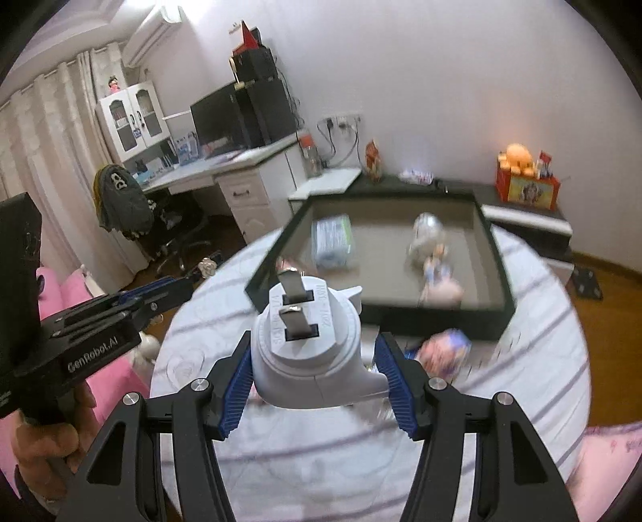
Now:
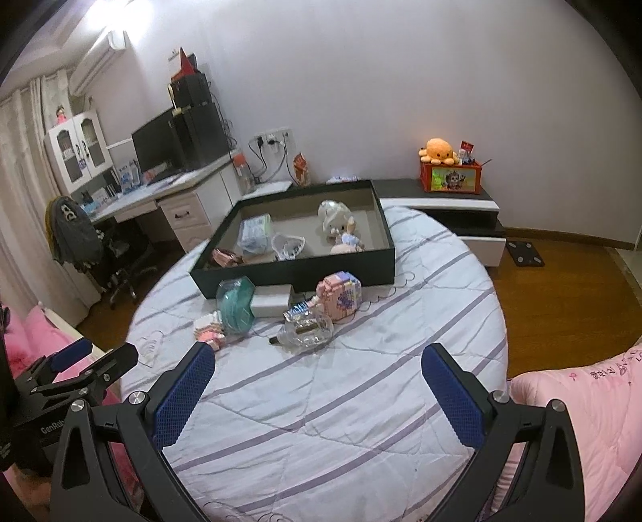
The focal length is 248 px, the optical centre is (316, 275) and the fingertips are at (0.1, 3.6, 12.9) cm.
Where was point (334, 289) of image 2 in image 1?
[443, 356]
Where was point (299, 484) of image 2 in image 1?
out of view
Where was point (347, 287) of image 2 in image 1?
[457, 354]
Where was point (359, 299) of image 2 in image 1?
[462, 365]
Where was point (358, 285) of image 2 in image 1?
[468, 351]
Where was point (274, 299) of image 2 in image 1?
[354, 348]
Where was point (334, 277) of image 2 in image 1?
[445, 340]
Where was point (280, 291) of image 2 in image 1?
[363, 337]
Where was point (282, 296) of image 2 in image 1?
[366, 344]
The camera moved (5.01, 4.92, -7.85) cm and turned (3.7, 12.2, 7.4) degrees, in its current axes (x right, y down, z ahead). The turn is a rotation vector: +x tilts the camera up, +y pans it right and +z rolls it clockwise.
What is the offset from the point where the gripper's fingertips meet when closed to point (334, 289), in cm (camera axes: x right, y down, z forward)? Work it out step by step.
Match in image 1: (443, 356)
Lens distortion: too large to triangulate
Estimated depth: about 25.5 cm
Right of the camera = (x - centre x) * depth / focal length = (334 - 316) * 25.5 / 248 = 1.9 cm
Down from the camera = (y - centre y) * depth / focal length = (289 - 275) * 25.5 / 248 = 1.4 cm
Offset = (right, down, depth) - fingertips = (1.9, 1.4, 25.5) - (0.1, 3.6, 12.9) = (1.8, -2.2, 12.6) cm
Between the fingers? no
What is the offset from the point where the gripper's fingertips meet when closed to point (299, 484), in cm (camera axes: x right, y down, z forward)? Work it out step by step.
Match in image 1: out of view, so can't triangulate
Estimated depth: about 14.8 cm
Right of the camera: about -1.4 cm
Down from the camera: about 17.0 cm
Offset = (right, down, depth) - fingertips = (-1.4, 17.0, 14.8) - (0.1, 3.6, 12.9) = (-1.5, 13.4, 1.9) cm
Between the fingers? no
